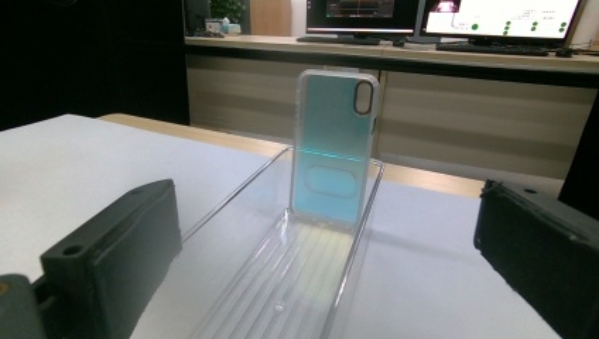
Verify: the point at (x=36, y=103) has smaller depth from the camera than the point at (x=486, y=43). Return JSON. -> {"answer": true}
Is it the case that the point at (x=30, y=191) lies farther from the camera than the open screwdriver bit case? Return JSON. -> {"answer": null}
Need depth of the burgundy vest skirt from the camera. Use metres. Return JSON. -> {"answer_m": null}
